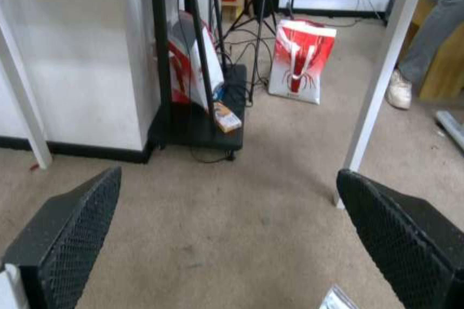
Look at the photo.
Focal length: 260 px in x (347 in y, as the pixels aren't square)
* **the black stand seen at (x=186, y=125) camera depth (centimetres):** 120
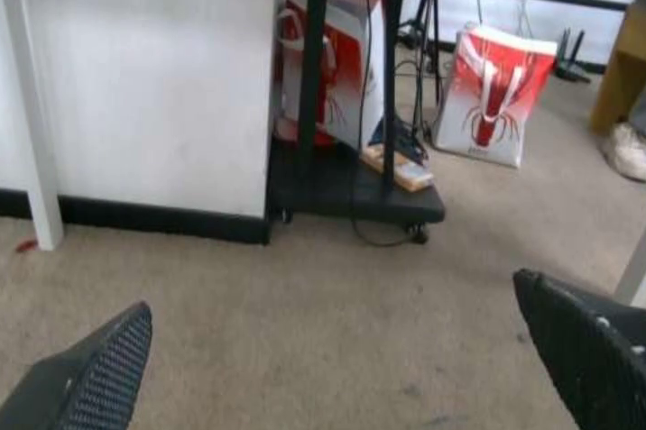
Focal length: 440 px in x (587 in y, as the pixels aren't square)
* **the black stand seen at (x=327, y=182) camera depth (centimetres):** 104
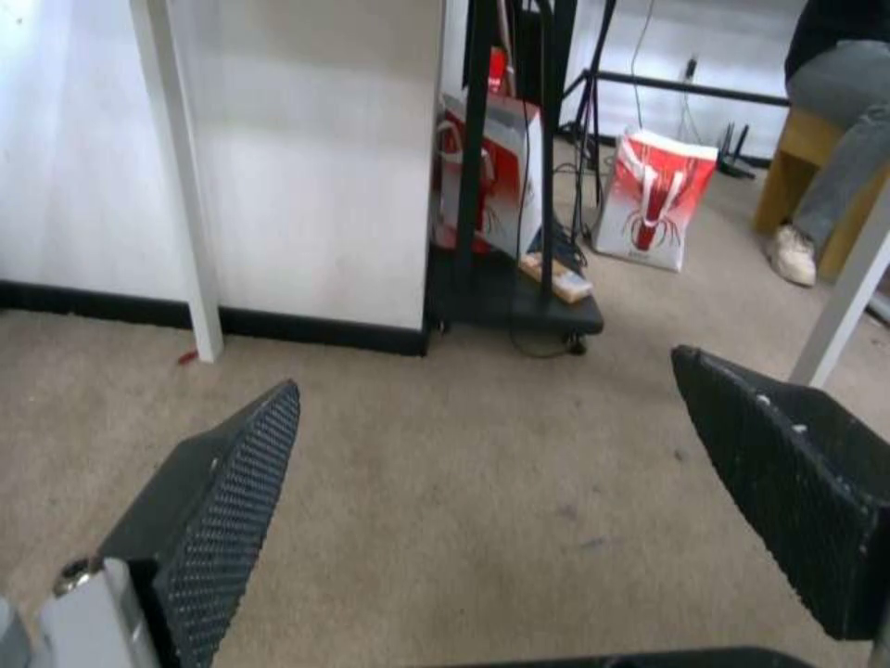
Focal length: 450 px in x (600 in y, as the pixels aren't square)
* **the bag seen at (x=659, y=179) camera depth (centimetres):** 140
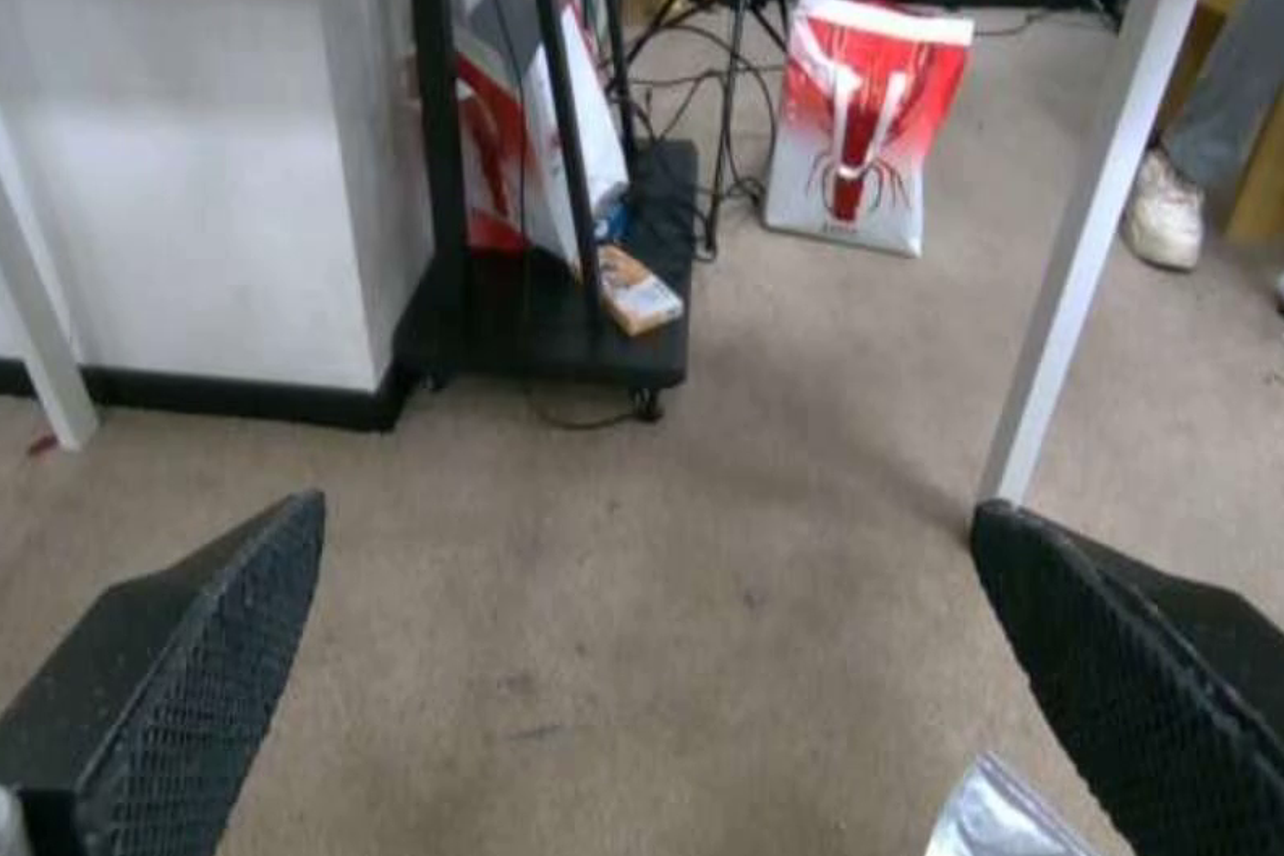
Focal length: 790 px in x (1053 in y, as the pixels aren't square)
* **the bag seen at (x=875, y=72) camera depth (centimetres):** 133
